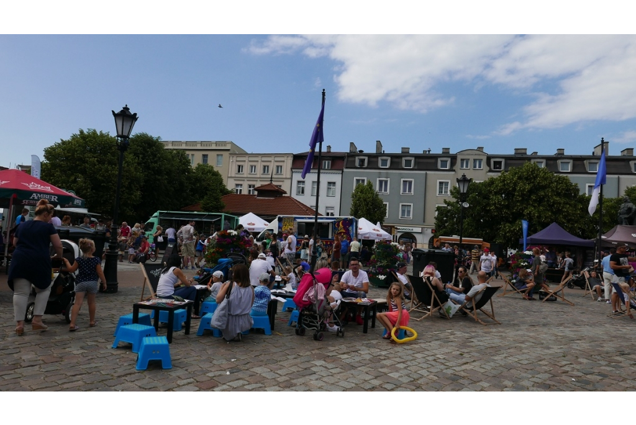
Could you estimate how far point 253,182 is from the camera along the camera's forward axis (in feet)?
190

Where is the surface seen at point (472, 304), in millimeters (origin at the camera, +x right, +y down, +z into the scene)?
(3173, 1882, 8852)

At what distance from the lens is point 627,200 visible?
23531 millimetres

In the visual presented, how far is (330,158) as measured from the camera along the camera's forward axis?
53031 millimetres

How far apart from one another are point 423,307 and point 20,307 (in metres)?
7.39

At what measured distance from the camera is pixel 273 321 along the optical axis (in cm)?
723

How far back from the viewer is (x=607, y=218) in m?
41.5

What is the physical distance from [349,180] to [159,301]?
45731 mm

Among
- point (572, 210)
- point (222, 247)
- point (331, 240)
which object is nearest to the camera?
point (222, 247)

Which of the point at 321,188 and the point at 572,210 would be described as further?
the point at 321,188

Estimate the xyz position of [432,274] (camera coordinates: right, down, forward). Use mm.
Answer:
(2404, 1303, 9070)

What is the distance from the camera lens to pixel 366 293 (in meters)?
8.42

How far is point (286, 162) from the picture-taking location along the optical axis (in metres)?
56.6

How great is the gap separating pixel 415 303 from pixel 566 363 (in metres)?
4.03

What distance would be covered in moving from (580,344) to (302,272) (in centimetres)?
555

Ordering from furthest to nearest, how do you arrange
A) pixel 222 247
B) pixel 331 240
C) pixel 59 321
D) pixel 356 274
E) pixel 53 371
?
1. pixel 331 240
2. pixel 222 247
3. pixel 356 274
4. pixel 59 321
5. pixel 53 371

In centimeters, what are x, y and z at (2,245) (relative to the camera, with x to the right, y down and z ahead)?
(-852, 89, 1168)

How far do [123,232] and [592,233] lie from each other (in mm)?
36472

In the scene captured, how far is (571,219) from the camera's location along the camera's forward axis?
121 ft

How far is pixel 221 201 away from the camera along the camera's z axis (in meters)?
40.1

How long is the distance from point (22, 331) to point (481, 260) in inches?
684

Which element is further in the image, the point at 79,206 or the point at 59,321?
the point at 79,206
